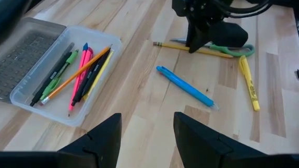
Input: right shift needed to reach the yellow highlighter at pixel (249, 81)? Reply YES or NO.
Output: YES
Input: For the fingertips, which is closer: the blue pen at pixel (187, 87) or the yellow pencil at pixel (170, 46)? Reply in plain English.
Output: The answer is the blue pen.
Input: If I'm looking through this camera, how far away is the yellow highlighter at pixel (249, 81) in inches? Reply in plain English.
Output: 13.7 inches or so.
